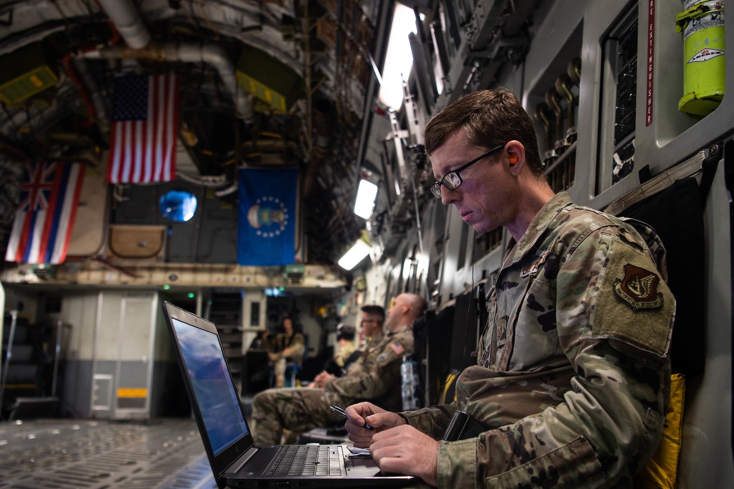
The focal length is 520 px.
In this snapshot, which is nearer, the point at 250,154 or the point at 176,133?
the point at 176,133

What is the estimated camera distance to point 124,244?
1153 centimetres

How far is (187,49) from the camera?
7830 mm

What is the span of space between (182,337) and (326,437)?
2.07m

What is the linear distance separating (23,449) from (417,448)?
6134 mm

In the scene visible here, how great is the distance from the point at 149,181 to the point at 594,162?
7.66 metres

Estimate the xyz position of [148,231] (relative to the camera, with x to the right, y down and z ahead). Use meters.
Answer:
(-4.90, -0.29, 11.71)

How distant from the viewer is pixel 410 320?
13.9 ft

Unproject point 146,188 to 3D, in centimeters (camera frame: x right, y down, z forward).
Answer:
(-504, -127, 1193)

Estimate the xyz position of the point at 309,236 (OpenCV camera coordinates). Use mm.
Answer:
(-1420, -207, 12831)

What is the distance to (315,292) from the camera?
13366mm

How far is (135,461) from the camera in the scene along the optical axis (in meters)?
4.98

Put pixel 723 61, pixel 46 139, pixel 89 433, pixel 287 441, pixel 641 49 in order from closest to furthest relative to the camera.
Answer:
pixel 723 61, pixel 641 49, pixel 287 441, pixel 89 433, pixel 46 139

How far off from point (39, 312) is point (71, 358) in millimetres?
1602

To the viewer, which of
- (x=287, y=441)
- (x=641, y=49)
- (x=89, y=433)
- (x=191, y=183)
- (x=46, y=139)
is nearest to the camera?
(x=641, y=49)

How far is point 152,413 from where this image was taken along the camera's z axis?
11.3 meters

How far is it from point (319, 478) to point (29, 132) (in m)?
11.1

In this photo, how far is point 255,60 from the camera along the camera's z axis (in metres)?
7.79

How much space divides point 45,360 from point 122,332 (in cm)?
164

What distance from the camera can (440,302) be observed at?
13.3ft

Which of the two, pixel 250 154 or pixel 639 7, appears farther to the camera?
pixel 250 154

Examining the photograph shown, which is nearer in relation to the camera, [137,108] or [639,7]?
[639,7]

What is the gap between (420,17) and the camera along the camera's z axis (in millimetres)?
4095
